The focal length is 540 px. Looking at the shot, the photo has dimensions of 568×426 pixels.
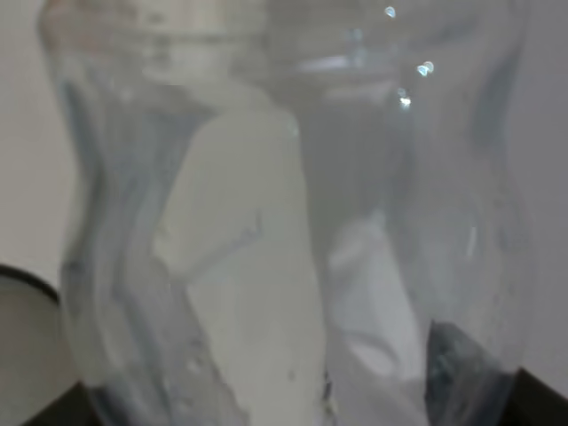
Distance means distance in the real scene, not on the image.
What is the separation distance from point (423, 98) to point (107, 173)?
0.489ft

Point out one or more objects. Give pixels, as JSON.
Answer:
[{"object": "clear bottle", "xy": [293, 249]}]

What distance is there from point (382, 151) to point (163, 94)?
0.103m

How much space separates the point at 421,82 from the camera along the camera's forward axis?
26.1 cm

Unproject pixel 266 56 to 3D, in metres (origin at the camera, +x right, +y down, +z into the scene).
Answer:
(-0.009, -0.074, 0.255)

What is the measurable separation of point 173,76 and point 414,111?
0.113 m

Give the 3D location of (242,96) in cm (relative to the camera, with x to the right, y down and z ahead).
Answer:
(-2.0, -5.5, 25.1)

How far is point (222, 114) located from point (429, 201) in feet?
0.336

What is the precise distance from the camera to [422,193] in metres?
0.248

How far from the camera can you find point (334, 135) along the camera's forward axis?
0.819 ft

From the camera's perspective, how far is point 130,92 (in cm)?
23.9

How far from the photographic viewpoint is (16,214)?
207 millimetres

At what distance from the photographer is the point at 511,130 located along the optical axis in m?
0.247

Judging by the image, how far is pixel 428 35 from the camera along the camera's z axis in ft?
0.863

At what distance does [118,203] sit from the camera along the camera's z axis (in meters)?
0.228
